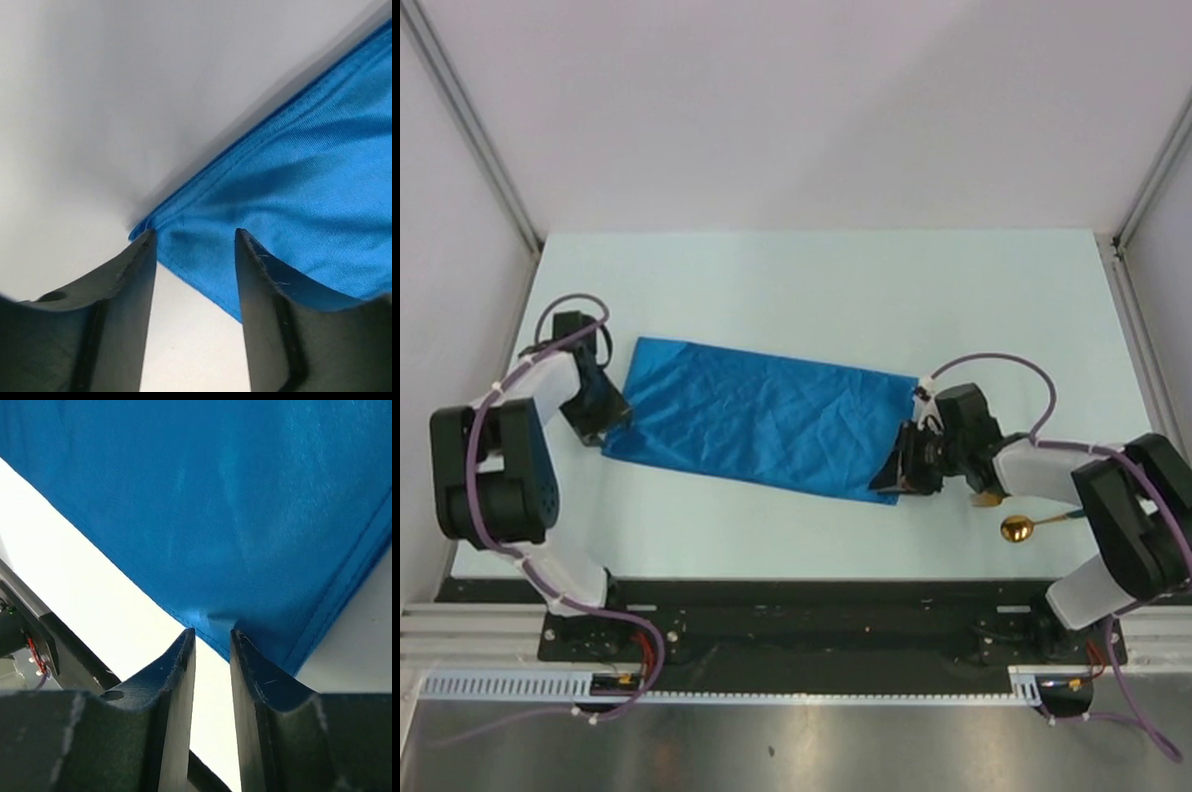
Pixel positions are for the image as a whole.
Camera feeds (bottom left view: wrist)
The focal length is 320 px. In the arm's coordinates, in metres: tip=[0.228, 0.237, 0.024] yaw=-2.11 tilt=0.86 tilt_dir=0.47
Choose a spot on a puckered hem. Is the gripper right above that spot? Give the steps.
Puckered hem: at (214, 619)
Spot straight below the gripper: (223, 621)
Offset right in the image ≈ -0.006 m
Offset up in the image ≈ -0.001 m
Image right, in the arm's axes = (cos(yaw), sin(yaw)) = (cos(-2.11), sin(-2.11)) = (-0.513, -0.858)
Image up, in the arm's axes = (-sin(yaw), cos(yaw)) = (0.858, -0.513)
Move = offset right × image right + offset up × image up = -0.006 × (-0.513, -0.858) + (-0.001) × (0.858, -0.513) = (0.002, 0.006) m
Goal = tip + move = (0.228, 0.237) + (0.002, 0.006) = (0.230, 0.243) m
Distance to move = √(0.002² + 0.006²) = 0.006 m
Lined up (within 0.02 m)? 0.006 < 0.02, so yes
